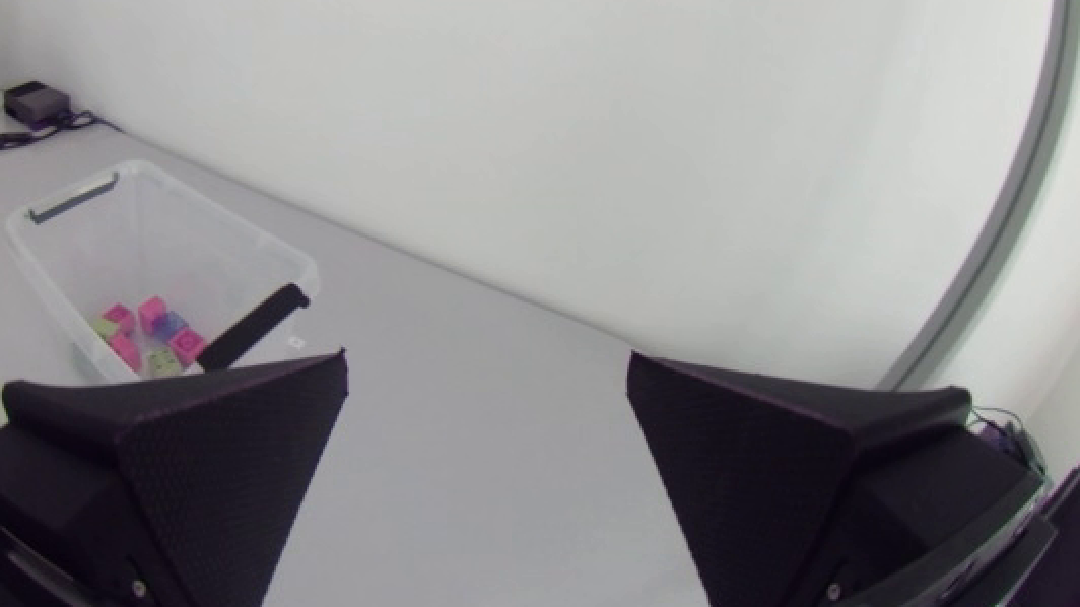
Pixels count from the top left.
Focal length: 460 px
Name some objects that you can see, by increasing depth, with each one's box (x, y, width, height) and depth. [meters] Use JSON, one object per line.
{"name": "pink block", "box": [108, 335, 34, 37], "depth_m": 0.352}
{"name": "yellow-green block", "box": [146, 349, 37, 29], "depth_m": 0.387}
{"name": "clear plastic bin", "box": [6, 160, 313, 222], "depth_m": 0.397}
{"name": "pink block", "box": [168, 327, 37, 40], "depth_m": 0.400}
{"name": "purple block", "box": [152, 311, 37, 32], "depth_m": 0.414}

